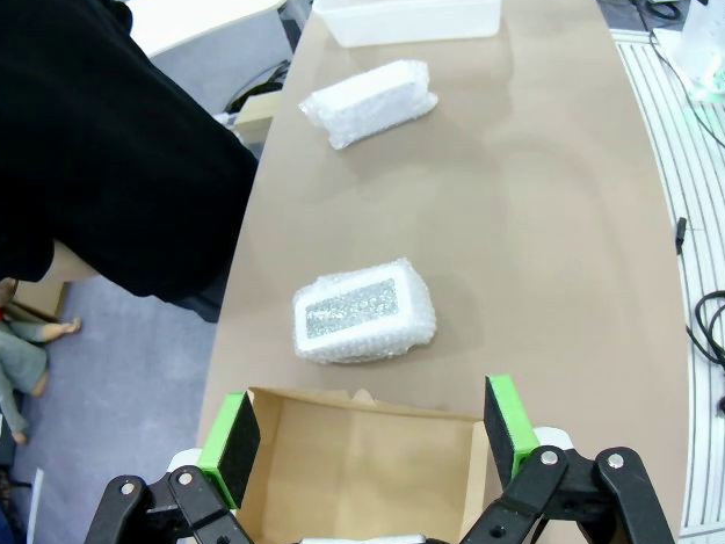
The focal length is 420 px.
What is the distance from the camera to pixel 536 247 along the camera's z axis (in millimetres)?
475

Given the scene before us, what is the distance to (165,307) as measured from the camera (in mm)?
1839

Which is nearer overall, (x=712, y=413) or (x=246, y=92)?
(x=712, y=413)

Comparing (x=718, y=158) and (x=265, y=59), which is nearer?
(x=718, y=158)

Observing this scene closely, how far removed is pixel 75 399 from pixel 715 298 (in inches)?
99.84

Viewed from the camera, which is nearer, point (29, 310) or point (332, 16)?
point (332, 16)

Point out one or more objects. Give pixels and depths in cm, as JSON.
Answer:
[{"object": "tub", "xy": [407, 15], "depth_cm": 59.6}, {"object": "box", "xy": [361, 468], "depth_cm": 43.2}]

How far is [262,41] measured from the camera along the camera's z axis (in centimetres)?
230.2

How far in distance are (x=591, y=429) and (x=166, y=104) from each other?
0.699m

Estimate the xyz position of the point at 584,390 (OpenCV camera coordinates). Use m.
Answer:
(0.239, 0.127, 0.399)

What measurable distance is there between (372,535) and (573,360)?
0.958 ft

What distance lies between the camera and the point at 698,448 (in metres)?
0.424

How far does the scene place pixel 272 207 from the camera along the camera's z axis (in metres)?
0.608

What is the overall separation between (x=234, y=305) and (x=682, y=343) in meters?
0.572

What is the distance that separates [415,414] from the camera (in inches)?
15.35

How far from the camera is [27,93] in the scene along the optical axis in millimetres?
340

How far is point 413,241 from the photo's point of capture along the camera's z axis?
1.714ft

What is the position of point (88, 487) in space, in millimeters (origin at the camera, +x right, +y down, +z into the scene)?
(-1371, 1071, 1590)
